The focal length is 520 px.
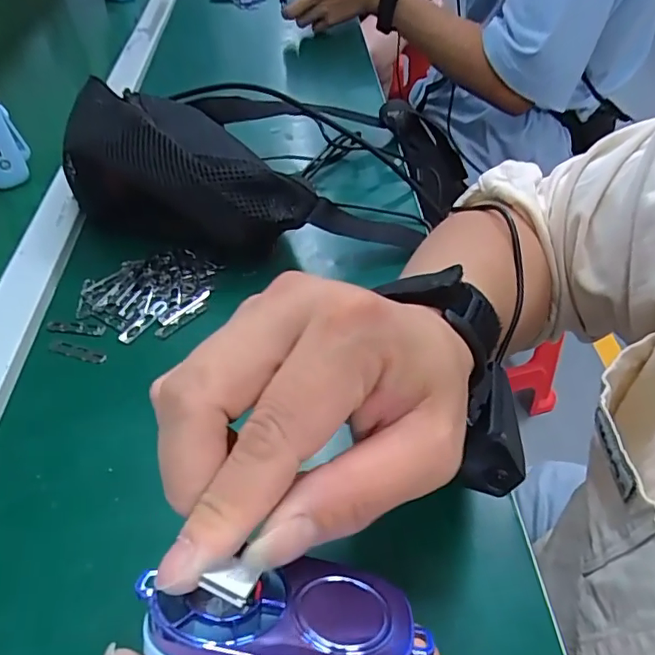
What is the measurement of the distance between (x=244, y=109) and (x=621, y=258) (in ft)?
1.20

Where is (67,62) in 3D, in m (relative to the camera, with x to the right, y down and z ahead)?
(-0.612, -0.616, 1.261)

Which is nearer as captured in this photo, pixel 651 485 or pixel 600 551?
pixel 651 485

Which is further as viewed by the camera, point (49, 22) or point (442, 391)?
point (49, 22)

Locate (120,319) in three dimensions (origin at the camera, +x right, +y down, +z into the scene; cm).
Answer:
(-14.9, -0.4, 37.1)

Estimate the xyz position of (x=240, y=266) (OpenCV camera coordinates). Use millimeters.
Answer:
(-68, -45, 405)

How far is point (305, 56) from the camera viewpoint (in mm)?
804

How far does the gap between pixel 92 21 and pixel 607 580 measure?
125.5 centimetres

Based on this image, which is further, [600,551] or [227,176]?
[227,176]

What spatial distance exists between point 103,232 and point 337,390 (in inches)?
15.38

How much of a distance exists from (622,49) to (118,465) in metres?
0.80

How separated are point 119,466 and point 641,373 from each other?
28.0 centimetres

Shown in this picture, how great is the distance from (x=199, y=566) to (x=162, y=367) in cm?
23.7

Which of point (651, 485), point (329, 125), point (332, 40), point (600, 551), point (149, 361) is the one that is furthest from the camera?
point (332, 40)

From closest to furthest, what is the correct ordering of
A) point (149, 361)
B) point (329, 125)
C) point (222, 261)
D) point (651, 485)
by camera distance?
point (651, 485)
point (149, 361)
point (222, 261)
point (329, 125)

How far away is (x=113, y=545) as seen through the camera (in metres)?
0.25

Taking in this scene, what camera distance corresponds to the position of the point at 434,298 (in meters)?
0.21

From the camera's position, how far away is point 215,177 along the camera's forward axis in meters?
0.37

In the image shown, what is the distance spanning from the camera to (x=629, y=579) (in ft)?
0.68

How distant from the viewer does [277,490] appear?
5.11 inches

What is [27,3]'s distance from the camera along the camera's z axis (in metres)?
1.10

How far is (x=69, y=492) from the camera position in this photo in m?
0.27

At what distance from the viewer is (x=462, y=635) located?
21.7 centimetres
